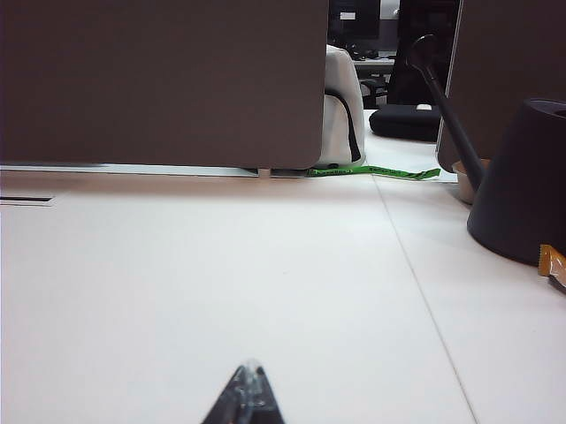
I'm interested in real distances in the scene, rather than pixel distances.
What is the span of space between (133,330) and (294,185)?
39.3cm

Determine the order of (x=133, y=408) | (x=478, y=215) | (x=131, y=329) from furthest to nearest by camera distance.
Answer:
(x=478, y=215)
(x=131, y=329)
(x=133, y=408)

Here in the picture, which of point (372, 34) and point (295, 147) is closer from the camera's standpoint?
point (295, 147)

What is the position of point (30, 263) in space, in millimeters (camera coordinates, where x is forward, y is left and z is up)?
(452, 288, -59)

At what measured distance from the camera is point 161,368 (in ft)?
1.03

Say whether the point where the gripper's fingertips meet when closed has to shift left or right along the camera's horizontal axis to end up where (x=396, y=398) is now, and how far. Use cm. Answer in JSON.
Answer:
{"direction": "right", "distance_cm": 8.7}

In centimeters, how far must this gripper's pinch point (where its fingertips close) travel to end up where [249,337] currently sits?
26.1

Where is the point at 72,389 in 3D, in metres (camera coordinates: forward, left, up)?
(0.295, 0.157, -0.131)

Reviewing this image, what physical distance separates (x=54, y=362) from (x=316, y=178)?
0.49 meters

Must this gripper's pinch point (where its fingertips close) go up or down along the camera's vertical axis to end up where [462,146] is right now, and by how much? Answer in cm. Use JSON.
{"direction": "up", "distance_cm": 12.8}

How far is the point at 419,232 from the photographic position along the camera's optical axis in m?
0.53

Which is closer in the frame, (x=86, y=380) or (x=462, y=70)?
(x=86, y=380)

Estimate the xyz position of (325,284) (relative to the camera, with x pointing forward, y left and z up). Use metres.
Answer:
(0.418, -0.038, -0.077)

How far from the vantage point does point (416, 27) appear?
121.73 inches

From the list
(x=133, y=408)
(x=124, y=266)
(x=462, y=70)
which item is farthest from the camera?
(x=462, y=70)

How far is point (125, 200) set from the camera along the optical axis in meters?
0.62

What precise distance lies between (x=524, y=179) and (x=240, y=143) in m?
0.42

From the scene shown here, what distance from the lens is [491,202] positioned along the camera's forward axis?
19.24 inches

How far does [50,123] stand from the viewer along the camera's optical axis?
686mm

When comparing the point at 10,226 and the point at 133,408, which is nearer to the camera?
the point at 133,408

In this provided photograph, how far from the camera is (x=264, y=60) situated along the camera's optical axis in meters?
0.62

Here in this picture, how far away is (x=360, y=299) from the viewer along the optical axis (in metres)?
0.40

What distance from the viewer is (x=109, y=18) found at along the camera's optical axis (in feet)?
2.00

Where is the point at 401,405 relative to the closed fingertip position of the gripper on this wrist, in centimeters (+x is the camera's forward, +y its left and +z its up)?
(19.0, -8.9, -10.0)

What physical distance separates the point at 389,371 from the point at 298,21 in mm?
498

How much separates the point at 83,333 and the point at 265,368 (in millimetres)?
164

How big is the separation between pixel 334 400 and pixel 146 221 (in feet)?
1.21
